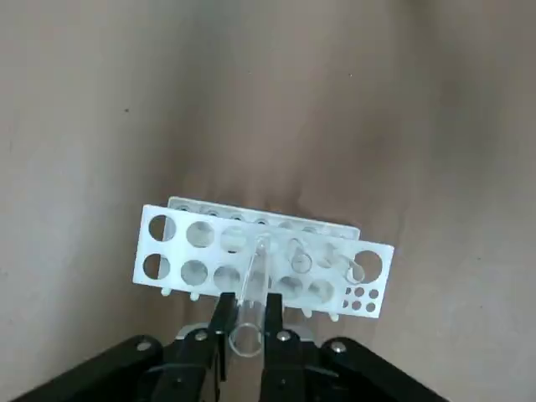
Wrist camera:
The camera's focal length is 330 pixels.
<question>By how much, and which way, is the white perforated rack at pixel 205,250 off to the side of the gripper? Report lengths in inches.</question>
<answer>It's 1.9 in left.</answer>
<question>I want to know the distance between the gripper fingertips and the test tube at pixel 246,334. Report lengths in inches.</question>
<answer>approx 1.0 in</answer>
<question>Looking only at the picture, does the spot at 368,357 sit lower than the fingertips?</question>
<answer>Yes.</answer>
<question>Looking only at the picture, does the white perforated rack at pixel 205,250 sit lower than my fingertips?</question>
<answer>No.</answer>
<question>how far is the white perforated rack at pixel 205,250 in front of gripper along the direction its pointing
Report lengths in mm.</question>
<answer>About 119 mm, forward only.</answer>
